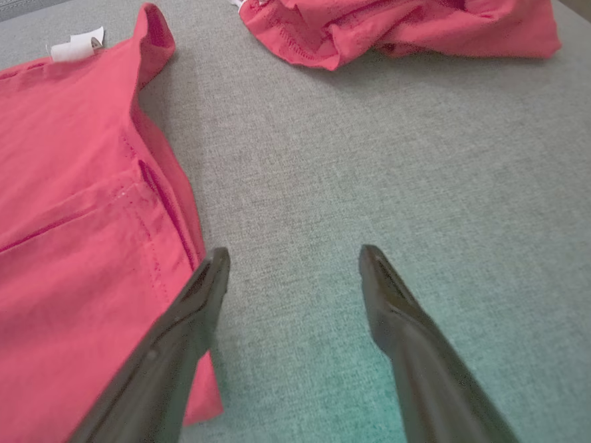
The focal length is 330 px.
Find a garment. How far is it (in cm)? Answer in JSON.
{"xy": [322, 13], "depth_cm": 17.0}
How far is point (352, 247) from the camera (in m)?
0.14
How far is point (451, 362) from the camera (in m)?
0.07
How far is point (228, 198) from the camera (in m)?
0.15
